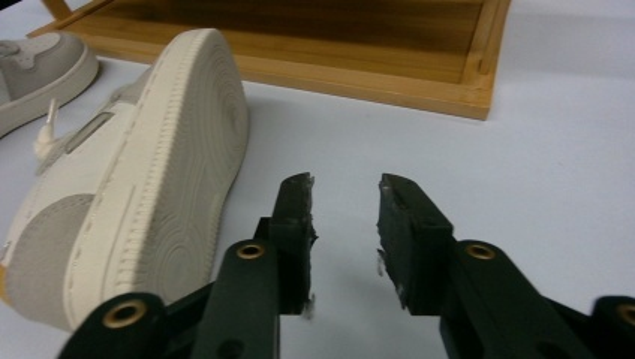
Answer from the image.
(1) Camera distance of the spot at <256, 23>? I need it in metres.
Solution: It's roughly 0.314 m from the lens.
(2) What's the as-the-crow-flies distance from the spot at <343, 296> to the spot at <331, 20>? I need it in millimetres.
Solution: I'd say 254 mm.
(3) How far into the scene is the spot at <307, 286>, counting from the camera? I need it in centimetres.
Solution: 8.0 cm, roughly.
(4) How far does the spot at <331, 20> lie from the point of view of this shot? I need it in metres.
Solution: Somewhere near 0.300 m.
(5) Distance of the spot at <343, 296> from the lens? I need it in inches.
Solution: Somewhere near 5.6 in.
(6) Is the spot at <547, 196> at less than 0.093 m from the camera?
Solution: no
